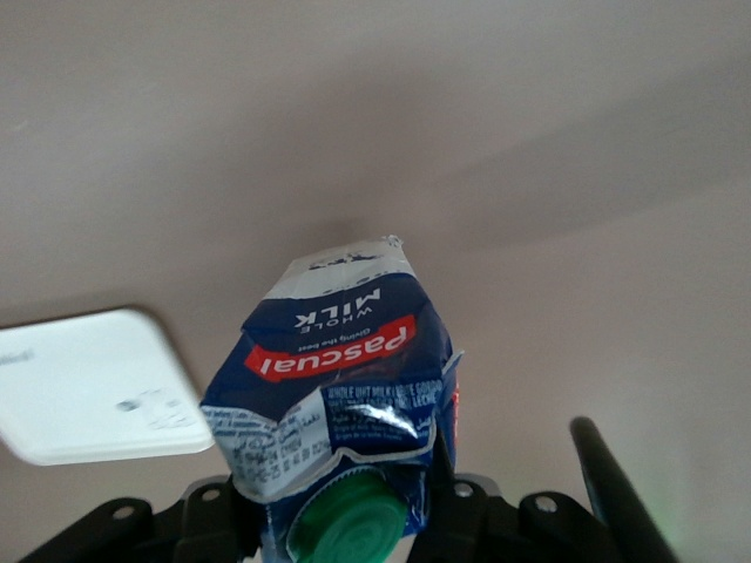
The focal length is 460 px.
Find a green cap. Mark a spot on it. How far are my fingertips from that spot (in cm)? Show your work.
Where the fingertips would meet: pixel (348, 448), depth: about 16.4 cm
Green cap: pixel (345, 527), depth: about 11.8 cm
Ahead = object depth - fingertip depth = 11.8 - 16.4 = -4.6 cm
Right of the fingertips: about 0.2 cm
Down from the fingertips: about 0.4 cm
Distance = sqrt(ahead^2 + right^2 + down^2) = sqrt((-4.6)^2 + 0.2^2 + 0.4^2) = 4.6 cm
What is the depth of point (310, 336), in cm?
15.5
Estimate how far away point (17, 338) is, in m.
0.533
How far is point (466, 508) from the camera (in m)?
0.107
